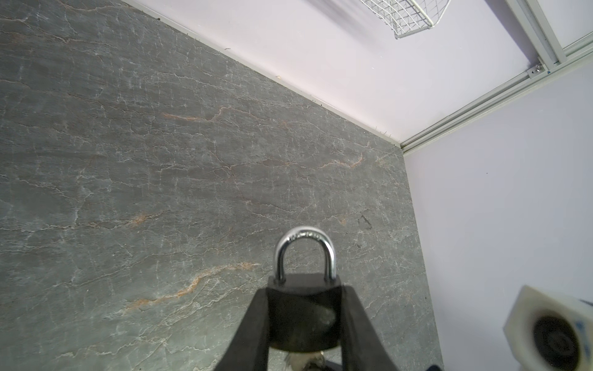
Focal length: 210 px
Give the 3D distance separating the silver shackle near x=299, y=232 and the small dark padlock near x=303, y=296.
0.9 in
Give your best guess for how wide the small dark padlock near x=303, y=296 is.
1.2 in
